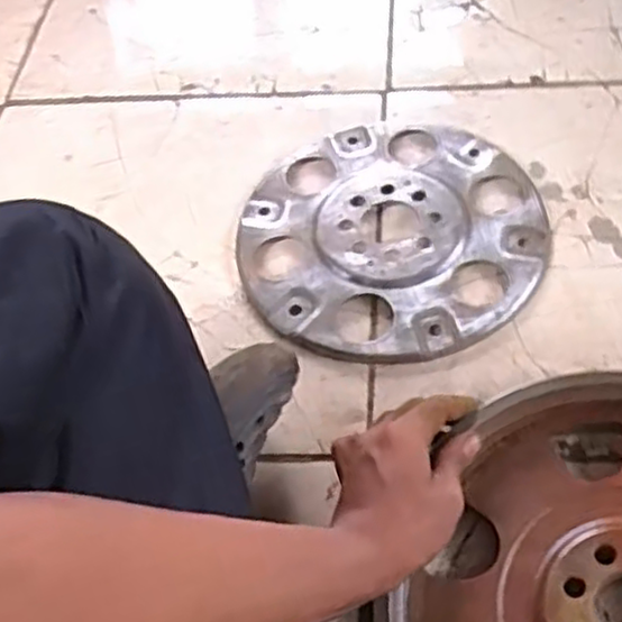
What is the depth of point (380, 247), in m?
0.708
